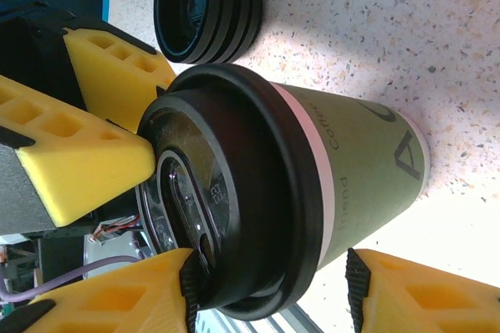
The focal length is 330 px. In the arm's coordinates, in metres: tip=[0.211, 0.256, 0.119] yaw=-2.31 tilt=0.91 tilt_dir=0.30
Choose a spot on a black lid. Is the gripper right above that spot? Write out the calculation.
Black lid: pixel (242, 190)
Going straight down, the gripper lands at: (273, 264)
Offset right in the image ~ 0.003 m
Offset up in the image ~ 0.023 m
Image right, in the arm's axes = (cos(yaw), sin(yaw)) = (cos(-2.31), sin(-2.31)) = (-0.674, -0.739)
Image up, in the arm's axes = (-sin(yaw), cos(yaw)) = (0.739, -0.674)
Move = offset right * image right + offset up * image up = 0.003 * (-0.674, -0.739) + 0.023 * (0.739, -0.674) = (0.015, -0.018) m
Target = tip + move = (0.211, 0.256) + (0.015, -0.018) = (0.226, 0.238) m
Distance to move = sqrt(0.015**2 + (-0.018)**2) = 0.023 m
Lined up (within 0.02 m)? 0.023 >= 0.02, so no
